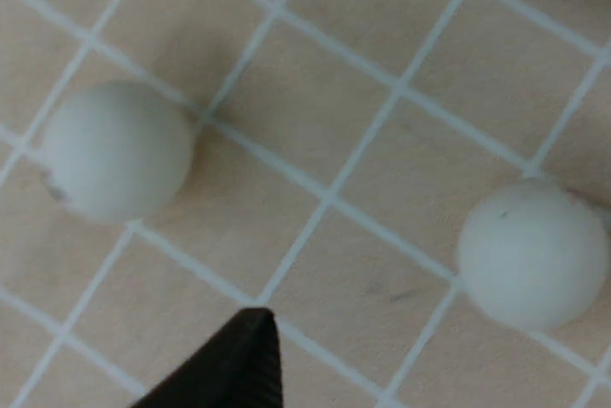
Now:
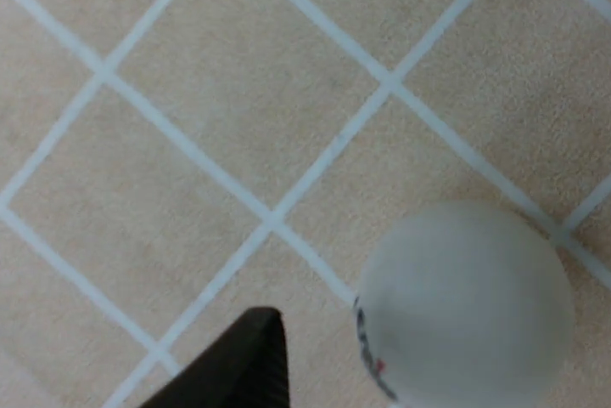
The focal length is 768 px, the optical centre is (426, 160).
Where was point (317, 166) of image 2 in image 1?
[49, 102]
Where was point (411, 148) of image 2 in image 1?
[106, 78]
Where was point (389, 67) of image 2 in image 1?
[89, 28]
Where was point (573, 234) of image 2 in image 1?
[213, 114]
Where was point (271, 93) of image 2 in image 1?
[16, 61]
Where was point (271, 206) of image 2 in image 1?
[20, 136]
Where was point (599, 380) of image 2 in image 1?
[244, 210]
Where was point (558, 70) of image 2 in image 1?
[191, 12]
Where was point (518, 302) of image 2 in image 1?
[121, 115]
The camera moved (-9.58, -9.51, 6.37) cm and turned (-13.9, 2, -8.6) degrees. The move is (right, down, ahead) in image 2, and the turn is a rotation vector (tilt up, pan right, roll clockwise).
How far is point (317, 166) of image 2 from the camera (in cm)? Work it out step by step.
Match in image 1: (49, 102)
Lens distortion: small
With the camera's turn undone = (49, 102) rotated by (13.9, -2, 8.6) degrees = (20, -159)
Shift in y = -159 - 166 = -325 px
Pixels from centre = -159 - 160 = -319 px
Depth = (focal length * move down - pixels from centre * move ahead) / shift = (768 * (-9.51) - (-319) * 6.37) / (-325) = (-7303.68 - (-2032.03)) / (-325) = -5271.65 / (-325) = 16.2 cm
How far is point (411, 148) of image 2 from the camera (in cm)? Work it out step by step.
Match in image 1: (106, 78)
Lens distortion: small
With the camera's turn undone = (106, 78) rotated by (13.9, -2, 8.6) degrees = (83, -176)
Shift in x = 83 - 411 = -328 px
Pixels from centre = 83 - 426 = -343 px
Depth = (focal length * move right - pixels from centre * move ahead) / shift = (768 * (-9.58) - (-343) * 6.37) / (-328) = (-7357.44 - (-2184.91)) / (-328) = -5172.53 / (-328) = 15.8 cm
